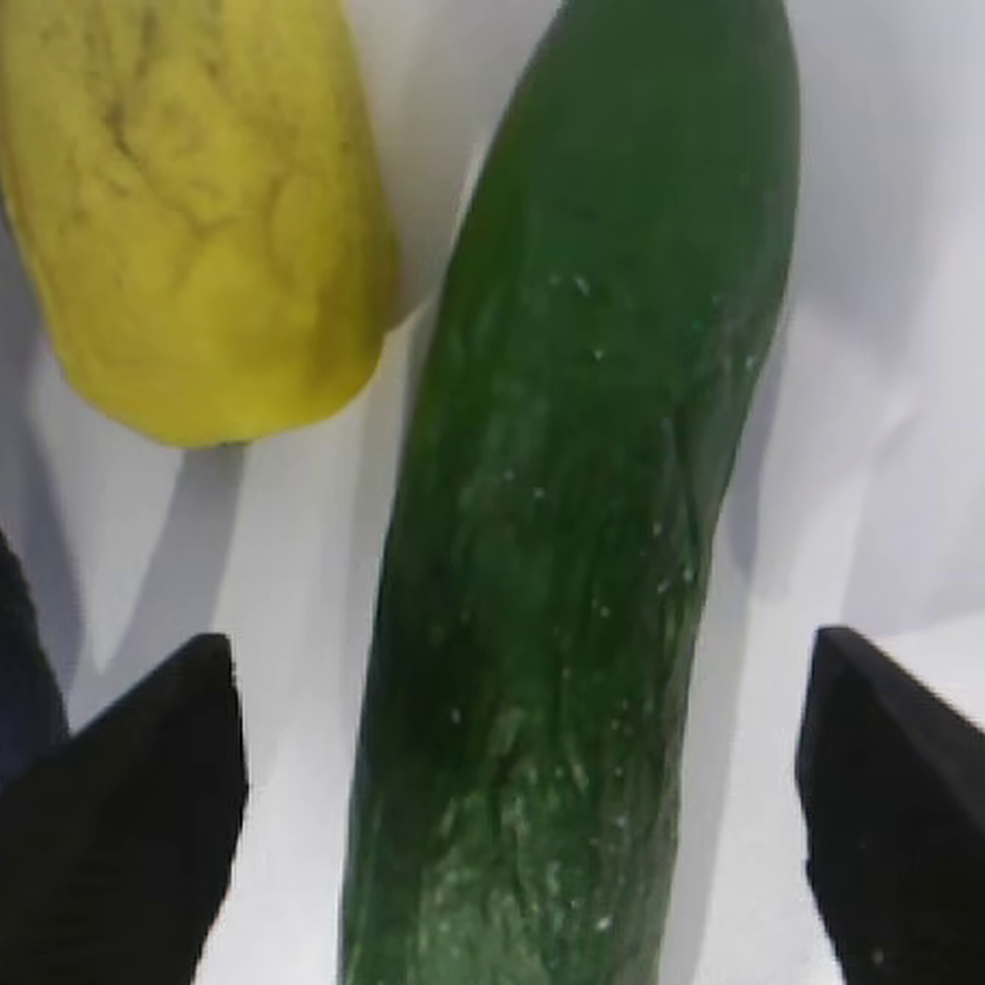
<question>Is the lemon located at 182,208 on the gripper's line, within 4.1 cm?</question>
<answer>No</answer>
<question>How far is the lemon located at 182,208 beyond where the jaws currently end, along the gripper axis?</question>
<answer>1.5 cm</answer>
